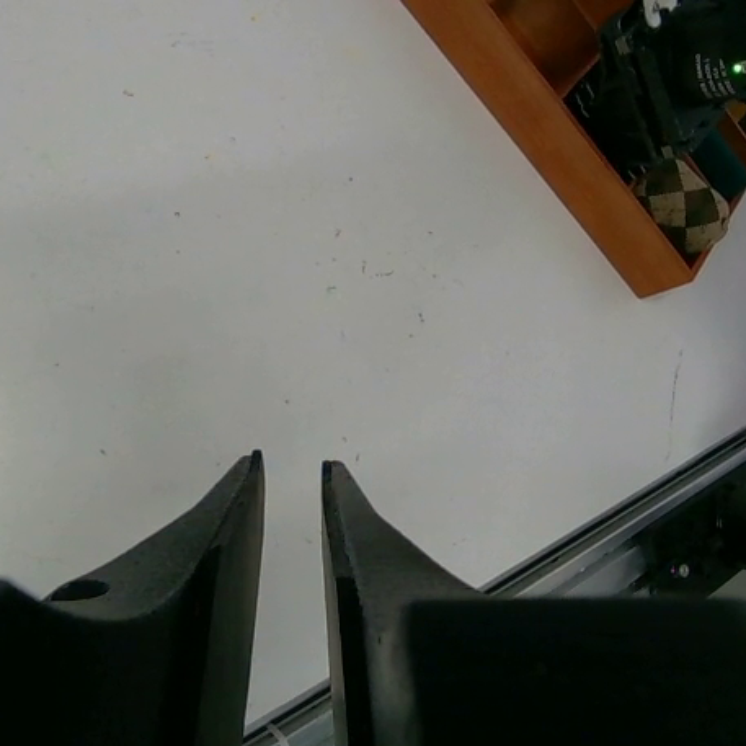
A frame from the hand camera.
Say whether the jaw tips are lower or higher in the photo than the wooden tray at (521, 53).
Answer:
lower
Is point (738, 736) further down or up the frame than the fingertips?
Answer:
down
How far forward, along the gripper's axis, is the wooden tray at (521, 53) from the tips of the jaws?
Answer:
38.7 centimetres
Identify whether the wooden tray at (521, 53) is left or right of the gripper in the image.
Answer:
right
